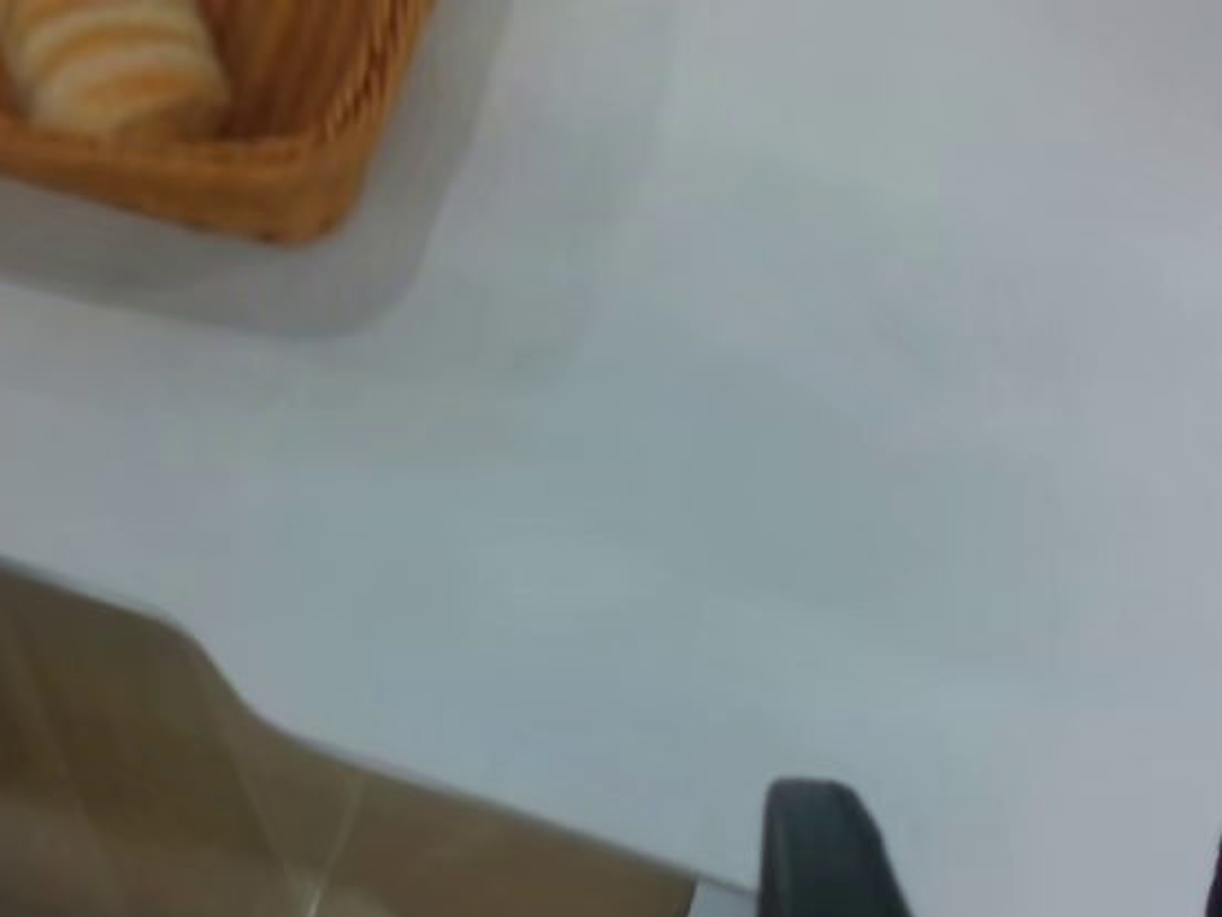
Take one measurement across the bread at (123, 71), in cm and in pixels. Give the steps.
Physical size ≈ 6.8 cm
Edges: (7, 71), (222, 71)
Size in pixels = 222 − 7 = 215 px
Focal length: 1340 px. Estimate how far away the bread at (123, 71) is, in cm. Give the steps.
Distance = focal length × physical size ÷ size in pixels = 1340 × 6.8 ÷ 215 = 42.4 cm
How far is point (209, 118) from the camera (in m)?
0.437
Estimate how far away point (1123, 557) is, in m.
0.441
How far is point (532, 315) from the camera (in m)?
0.466
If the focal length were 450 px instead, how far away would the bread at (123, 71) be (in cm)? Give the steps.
Distance = focal length × physical size ÷ size in pixels = 450 × 6.8 ÷ 215 = 14.2 cm
